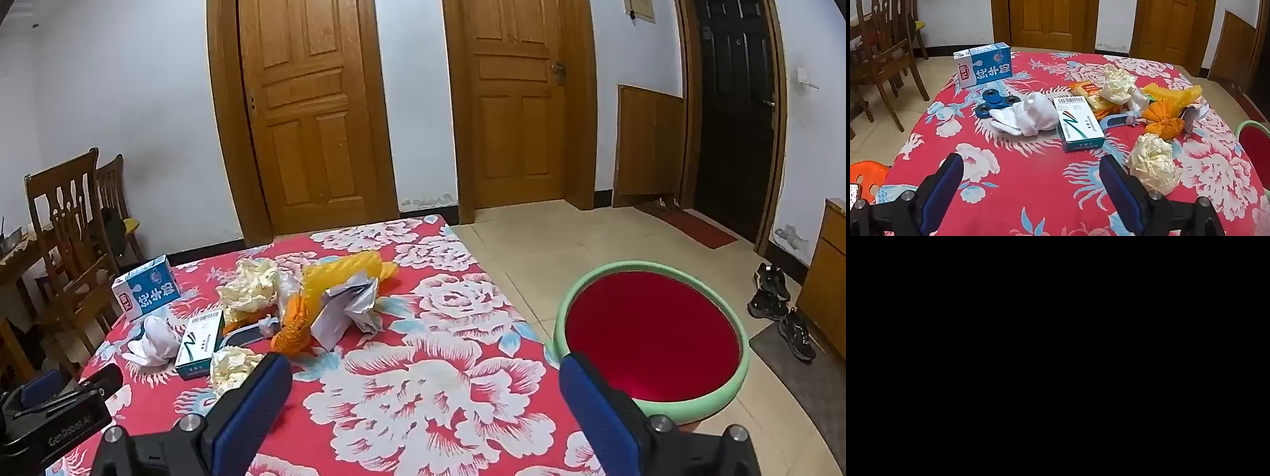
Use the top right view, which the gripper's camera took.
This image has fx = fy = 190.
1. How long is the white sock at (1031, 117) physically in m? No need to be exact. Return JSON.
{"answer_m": 0.07}
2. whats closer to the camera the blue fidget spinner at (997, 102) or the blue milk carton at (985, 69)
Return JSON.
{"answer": "blue fidget spinner"}
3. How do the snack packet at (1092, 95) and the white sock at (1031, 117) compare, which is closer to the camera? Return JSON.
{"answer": "white sock"}
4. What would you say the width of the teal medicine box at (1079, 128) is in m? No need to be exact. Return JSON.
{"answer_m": 0.05}
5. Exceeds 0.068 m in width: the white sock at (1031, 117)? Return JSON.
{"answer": false}
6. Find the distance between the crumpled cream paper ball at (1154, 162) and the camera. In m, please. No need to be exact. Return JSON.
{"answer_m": 0.16}
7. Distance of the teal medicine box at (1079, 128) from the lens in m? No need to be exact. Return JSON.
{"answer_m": 0.23}
